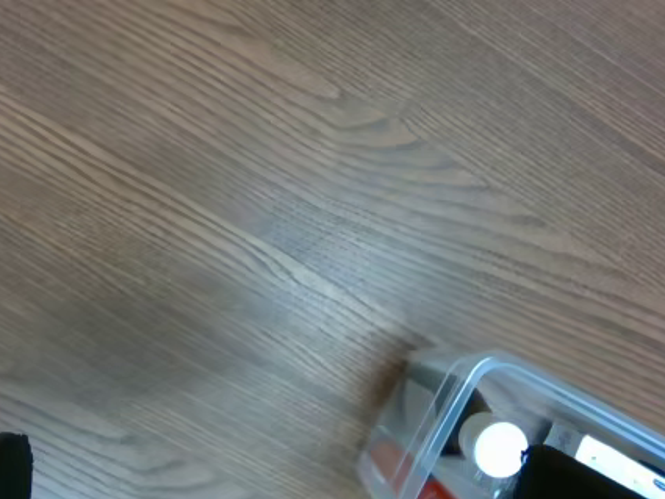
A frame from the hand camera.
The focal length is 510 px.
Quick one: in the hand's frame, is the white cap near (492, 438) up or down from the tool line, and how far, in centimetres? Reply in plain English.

In the gripper frame, the vertical correction needed to align with the white cap near (492, 438) is 11.5 centimetres down.

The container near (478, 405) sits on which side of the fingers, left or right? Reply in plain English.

With respect to the fingers, the container near (478, 405) is located on the right.

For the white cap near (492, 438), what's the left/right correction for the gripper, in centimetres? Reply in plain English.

For the fingers to line up with the white cap near (492, 438), the hand should shift 11.3 centimetres to the right.

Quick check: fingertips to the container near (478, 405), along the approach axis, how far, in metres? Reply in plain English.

Along where the gripper points, the separation between its tips and the container near (478, 405) is 0.158 metres.

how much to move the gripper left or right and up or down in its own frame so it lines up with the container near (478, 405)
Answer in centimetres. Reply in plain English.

Aligning the claw with the container near (478, 405) in the tool frame takes 11.7 centimetres to the right and 11.7 centimetres down.

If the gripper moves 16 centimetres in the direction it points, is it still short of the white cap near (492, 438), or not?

no

